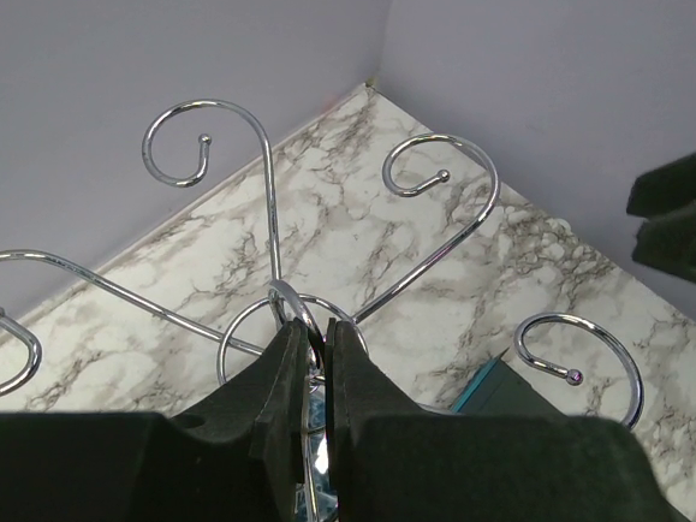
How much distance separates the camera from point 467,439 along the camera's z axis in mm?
32

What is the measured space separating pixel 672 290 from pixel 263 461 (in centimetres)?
68.6

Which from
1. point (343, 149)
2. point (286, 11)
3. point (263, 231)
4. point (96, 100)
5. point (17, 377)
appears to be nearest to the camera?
point (96, 100)

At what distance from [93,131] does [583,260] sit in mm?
589

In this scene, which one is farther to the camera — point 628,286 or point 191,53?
point 628,286

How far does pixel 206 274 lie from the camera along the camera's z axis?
0.541 m

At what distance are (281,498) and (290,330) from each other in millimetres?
49

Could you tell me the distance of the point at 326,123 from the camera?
2.241 ft

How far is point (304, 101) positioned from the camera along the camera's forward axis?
64.9 cm

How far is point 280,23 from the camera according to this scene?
1.696 ft

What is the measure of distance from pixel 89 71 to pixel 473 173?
48.6cm

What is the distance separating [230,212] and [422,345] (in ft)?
0.934

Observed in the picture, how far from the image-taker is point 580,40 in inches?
20.81

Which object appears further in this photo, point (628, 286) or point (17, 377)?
point (628, 286)

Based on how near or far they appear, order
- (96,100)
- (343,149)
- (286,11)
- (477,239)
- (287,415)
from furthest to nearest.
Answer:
(343,149) → (477,239) → (286,11) → (96,100) → (287,415)

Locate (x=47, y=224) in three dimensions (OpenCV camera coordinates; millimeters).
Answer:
(-290, -35, 447)

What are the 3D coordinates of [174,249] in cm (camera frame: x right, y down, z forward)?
(-20.4, -1.3, 55.2)

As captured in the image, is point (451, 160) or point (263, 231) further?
point (451, 160)

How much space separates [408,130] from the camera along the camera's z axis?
697 mm

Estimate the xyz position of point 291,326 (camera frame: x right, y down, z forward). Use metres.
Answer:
(-0.016, 0.019, 0.134)

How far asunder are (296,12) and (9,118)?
31.2 centimetres

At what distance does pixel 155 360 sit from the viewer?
0.485 m

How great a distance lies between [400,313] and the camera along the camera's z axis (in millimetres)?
550
